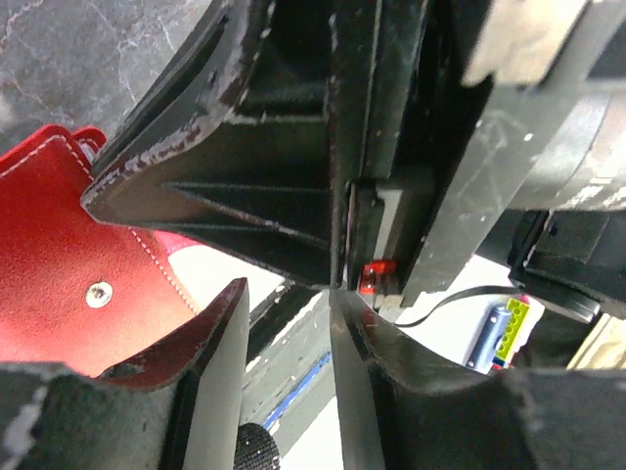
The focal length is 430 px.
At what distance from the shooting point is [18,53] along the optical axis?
0.113m

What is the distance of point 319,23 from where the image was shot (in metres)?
0.062

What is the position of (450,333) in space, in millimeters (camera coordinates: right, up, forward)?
(167, -120, 521)

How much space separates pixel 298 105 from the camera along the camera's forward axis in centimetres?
7.0

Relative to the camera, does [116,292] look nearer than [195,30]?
No

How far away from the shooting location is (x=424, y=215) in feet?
0.263

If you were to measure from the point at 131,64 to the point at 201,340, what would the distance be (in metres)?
0.098

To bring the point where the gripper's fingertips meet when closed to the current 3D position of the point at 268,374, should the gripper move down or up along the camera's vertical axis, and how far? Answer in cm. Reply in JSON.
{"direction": "down", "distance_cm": 6.8}

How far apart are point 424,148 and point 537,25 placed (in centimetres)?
4.1

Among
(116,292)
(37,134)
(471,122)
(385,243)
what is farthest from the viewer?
(116,292)

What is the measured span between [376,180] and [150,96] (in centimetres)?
6.4

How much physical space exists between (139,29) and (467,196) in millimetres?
121

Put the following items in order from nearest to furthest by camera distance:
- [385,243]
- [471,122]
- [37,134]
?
[471,122], [385,243], [37,134]

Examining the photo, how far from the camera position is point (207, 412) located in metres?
0.072

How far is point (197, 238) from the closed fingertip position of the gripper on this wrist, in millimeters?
39

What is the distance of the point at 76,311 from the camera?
136 millimetres

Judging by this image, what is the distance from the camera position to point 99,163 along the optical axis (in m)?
0.121

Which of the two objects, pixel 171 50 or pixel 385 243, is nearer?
pixel 385 243

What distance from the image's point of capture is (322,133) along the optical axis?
9.0cm

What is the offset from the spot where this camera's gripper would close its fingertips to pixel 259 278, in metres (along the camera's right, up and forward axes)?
(-0.020, -0.004, 0.075)

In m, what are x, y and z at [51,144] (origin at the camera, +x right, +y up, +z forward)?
(-0.073, 0.025, 0.114)

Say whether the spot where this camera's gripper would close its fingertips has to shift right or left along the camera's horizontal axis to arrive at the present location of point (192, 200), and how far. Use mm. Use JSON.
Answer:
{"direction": "left", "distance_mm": 25}

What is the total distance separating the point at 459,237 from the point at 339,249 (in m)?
0.029

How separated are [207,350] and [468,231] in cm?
5.5

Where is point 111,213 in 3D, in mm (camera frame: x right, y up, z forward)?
(-61, 6, 124)

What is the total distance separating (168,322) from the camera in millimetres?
164

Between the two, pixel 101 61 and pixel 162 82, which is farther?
pixel 101 61
